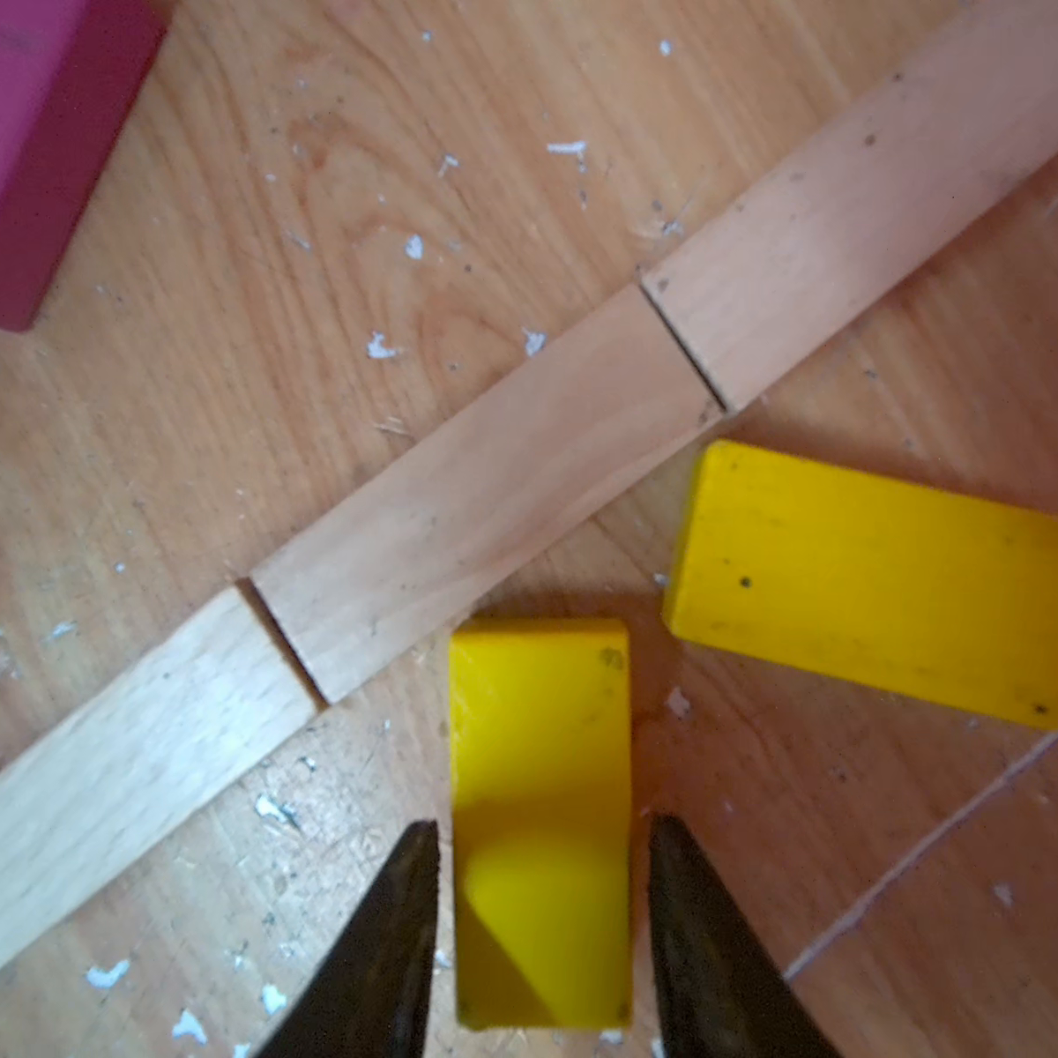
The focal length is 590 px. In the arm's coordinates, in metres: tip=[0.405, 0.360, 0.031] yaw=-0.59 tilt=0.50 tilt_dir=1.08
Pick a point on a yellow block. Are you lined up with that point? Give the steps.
Yellow block: at (925, 592)
Where the gripper would land: (549, 854)
Error right in the picture ≈ 0.056 m
Error up in the picture ≈ 0.040 m
Picture right, in the arm's axes = (cos(yaw), sin(yaw)) = (cos(-0.59), sin(-0.59)) = (0.831, -0.556)
Picture up, in the arm's axes = (-sin(yaw), cos(yaw)) = (0.556, 0.831)
Move = error right · picture right + error up · picture up = 0.056 · (0.831, -0.556) + 0.040 · (0.556, 0.831) = (0.069, 0.002) m
New position = tip + move = (0.405, 0.360) + (0.069, 0.002) = (0.474, 0.362) m
Distance to move = √(0.069² + 0.002²) = 0.069 m
Lined up (within 0.02 m)? 0.069 ≥ 0.02, so no
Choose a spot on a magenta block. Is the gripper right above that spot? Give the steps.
Magenta block: at (2, 85)
Where the gripper would land: (549, 854)
Error right in the picture ≈ -0.093 m
Error up in the picture ≈ 0.117 m
Picture right, in the arm's axes = (cos(yaw), sin(yaw)) = (cos(-0.59), sin(-0.59)) = (0.831, -0.556)
Picture up, in the arm's axes = (-sin(yaw), cos(yaw)) = (0.556, 0.831)
Move = error right · picture right + error up · picture up = -0.093 · (0.831, -0.556) + 0.117 · (0.556, 0.831) = (-0.012, 0.149) m
New position = tip + move = (0.405, 0.360) + (-0.012, 0.149) = (0.393, 0.509) m
Distance to move = √((-0.012)² + 0.149²) = 0.149 m
Lined up (within 0.02 m)? 0.149 ≥ 0.02, so no
